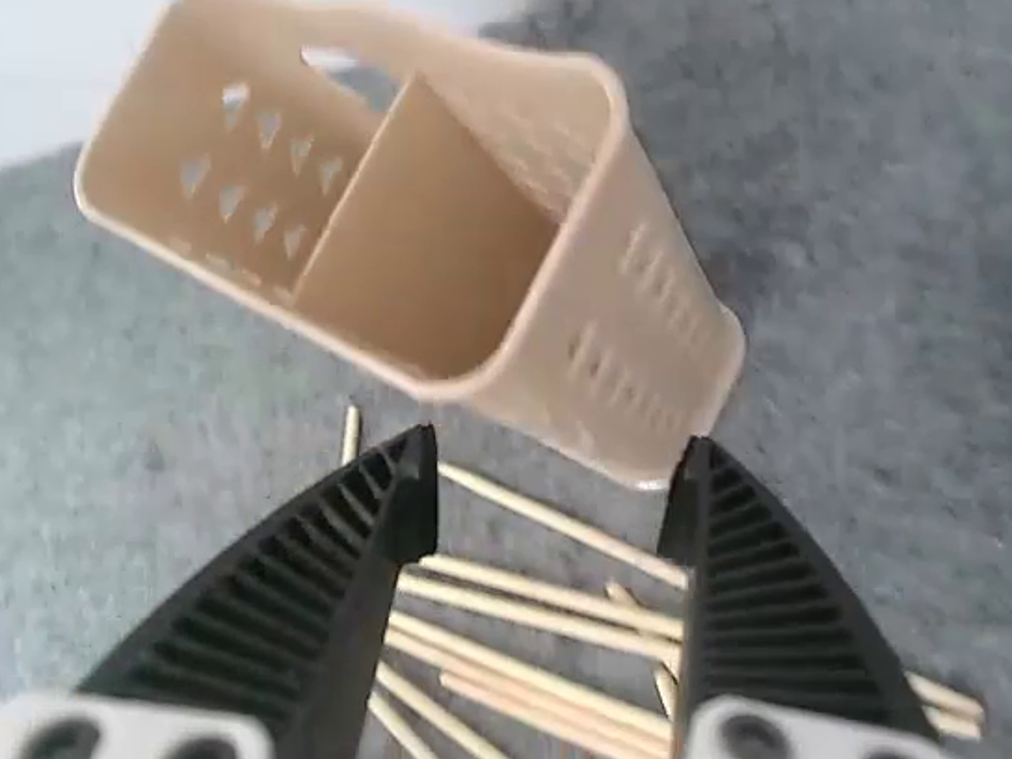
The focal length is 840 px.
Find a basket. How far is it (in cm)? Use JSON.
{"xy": [480, 244], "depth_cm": 30.4}
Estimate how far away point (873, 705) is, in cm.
8.2
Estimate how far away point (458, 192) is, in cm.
28.4
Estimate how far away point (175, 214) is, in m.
0.282
